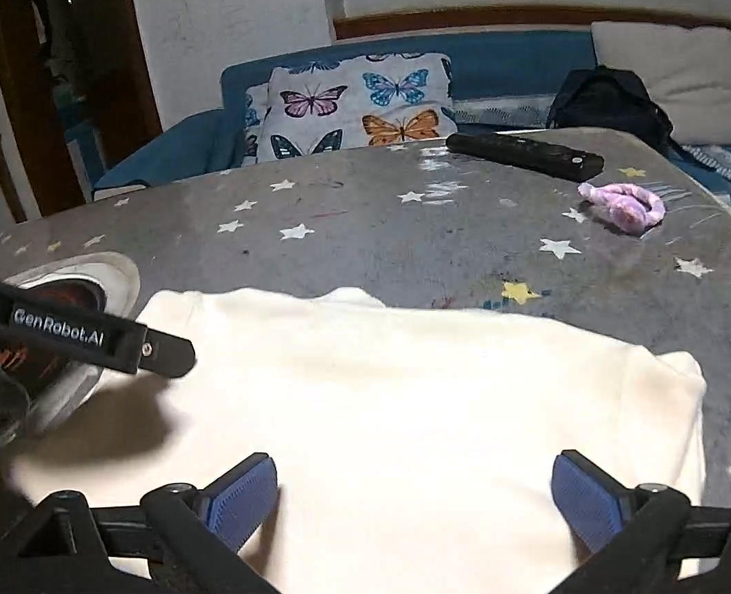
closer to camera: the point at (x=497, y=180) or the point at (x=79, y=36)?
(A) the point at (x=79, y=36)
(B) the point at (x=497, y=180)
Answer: B
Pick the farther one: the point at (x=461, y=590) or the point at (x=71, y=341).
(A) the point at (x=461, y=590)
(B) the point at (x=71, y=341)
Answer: B
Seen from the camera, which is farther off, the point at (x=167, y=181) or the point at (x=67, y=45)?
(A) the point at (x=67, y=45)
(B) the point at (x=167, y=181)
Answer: A
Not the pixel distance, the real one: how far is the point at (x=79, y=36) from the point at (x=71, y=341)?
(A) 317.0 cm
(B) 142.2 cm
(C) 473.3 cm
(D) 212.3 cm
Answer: A
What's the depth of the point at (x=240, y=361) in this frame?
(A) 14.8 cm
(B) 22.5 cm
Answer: B
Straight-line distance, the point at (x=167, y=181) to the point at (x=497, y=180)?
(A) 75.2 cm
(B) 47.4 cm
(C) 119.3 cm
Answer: C
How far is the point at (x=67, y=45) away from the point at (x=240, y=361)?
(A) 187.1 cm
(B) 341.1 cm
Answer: B
